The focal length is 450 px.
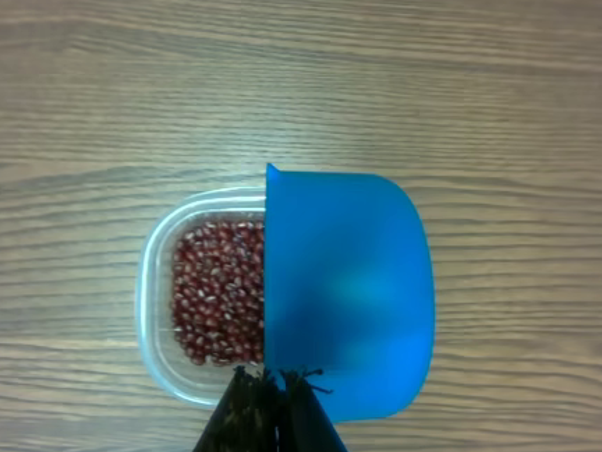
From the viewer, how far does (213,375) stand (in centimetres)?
26.5

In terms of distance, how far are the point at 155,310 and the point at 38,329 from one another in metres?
0.117

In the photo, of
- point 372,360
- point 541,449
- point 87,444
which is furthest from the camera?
point 541,449

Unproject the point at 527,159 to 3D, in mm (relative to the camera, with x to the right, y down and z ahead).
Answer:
(164, -48, 336)

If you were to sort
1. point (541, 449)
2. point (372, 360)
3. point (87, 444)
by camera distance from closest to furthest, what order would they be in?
point (372, 360) → point (87, 444) → point (541, 449)

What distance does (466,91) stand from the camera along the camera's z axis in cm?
33.3

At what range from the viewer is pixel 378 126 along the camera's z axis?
0.325m

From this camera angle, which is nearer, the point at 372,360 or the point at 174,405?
the point at 372,360

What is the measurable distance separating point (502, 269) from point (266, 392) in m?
0.290

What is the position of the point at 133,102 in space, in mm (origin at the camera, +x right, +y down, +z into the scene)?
(-116, -85, 307)

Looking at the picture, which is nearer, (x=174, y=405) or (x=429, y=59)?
(x=174, y=405)

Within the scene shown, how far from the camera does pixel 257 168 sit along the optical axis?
0.315 metres

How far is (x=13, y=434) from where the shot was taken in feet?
0.949

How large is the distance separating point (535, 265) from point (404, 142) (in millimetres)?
130

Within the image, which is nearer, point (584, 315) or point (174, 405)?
point (174, 405)

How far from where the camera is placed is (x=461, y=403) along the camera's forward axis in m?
0.323

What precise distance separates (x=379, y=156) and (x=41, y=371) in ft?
0.902

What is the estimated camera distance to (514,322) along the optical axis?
329 millimetres

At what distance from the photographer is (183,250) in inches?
10.53

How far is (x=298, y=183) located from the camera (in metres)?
0.135

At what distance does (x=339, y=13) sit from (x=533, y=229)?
209 mm

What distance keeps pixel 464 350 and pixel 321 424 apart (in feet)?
0.935

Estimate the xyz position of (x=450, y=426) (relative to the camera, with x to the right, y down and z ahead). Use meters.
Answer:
(0.106, 0.142, 0.321)
